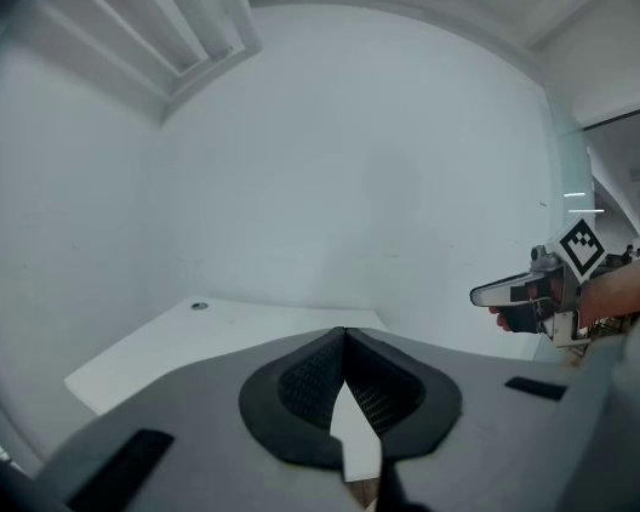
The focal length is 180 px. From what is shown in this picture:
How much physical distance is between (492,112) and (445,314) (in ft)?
3.845

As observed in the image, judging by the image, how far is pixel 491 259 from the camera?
704 millimetres

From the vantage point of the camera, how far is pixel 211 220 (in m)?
0.765

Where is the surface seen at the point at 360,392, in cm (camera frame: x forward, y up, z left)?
(8.9, -7.7, -2.0)

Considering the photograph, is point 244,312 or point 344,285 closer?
point 244,312

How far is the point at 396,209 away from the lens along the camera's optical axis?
0.706 metres

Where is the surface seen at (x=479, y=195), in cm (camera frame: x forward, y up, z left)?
(66.2, 28.1, -76.9)

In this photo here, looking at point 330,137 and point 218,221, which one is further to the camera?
point 218,221

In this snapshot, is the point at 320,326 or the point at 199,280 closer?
the point at 320,326

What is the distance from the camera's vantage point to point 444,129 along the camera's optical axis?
62.3 centimetres

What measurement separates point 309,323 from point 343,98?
947 millimetres

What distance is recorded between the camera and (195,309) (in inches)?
24.79

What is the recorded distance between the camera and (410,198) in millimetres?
694

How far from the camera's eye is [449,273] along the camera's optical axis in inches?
28.82

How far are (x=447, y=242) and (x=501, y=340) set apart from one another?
2.645ft

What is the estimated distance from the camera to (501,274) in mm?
711

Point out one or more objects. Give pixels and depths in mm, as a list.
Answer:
- table (184, 342): 443 mm

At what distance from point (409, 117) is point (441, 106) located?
217mm
